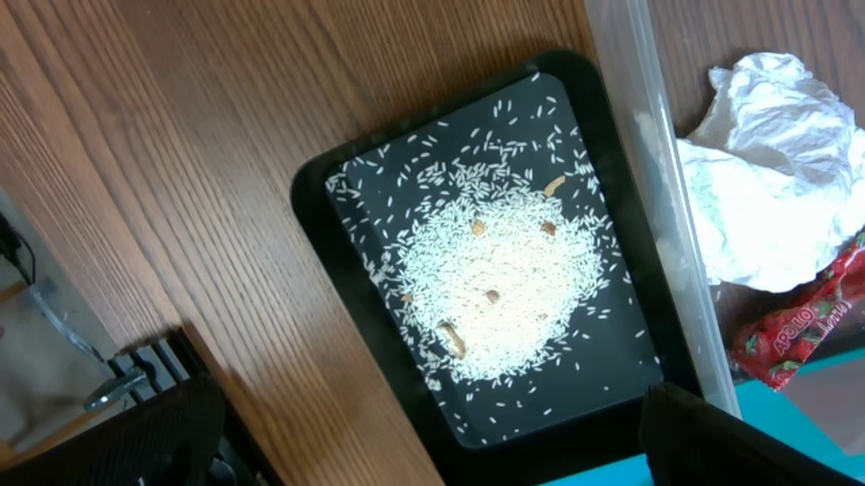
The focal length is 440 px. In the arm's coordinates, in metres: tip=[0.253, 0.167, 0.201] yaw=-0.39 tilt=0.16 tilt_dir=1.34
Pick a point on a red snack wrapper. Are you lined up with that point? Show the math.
Red snack wrapper: at (776, 342)
Going straight down, the gripper lands at: (441, 204)
Error right in the picture ≈ 0.211 m
Error up in the picture ≈ -0.074 m
Picture right, in the arm's axes = (cos(yaw), sin(yaw)) = (cos(-0.39), sin(-0.39)) = (0.925, -0.380)
Picture up, in the arm's axes = (-sin(yaw), cos(yaw)) = (0.380, 0.925)
Move = error right * picture right + error up * picture up = 0.211 * (0.925, -0.380) + (-0.074) * (0.380, 0.925) = (0.167, -0.149) m
New position = tip + move = (0.253, 0.167) + (0.167, -0.149) = (0.420, 0.018) m
Length of the move = sqrt(0.167^2 + (-0.149)^2) = 0.224 m
Lined up (within 0.02 m)? 0.224 >= 0.02, so no
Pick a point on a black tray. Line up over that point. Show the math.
Black tray: at (602, 389)
Going straight down, the gripper lands at: (441, 204)
Error right in the picture ≈ 0.125 m
Error up in the picture ≈ -0.141 m
Picture right, in the arm's axes = (cos(yaw), sin(yaw)) = (cos(-0.39), sin(-0.39)) = (0.925, -0.380)
Picture up, in the arm's axes = (-sin(yaw), cos(yaw)) = (0.380, 0.925)
Move = error right * picture right + error up * picture up = 0.125 * (0.925, -0.380) + (-0.141) * (0.380, 0.925) = (0.062, -0.178) m
New position = tip + move = (0.253, 0.167) + (0.062, -0.178) = (0.315, -0.011) m
Length of the move = sqrt(0.062^2 + (-0.178)^2) = 0.188 m
Already lined up (within 0.02 m)? 0.188 >= 0.02, so no
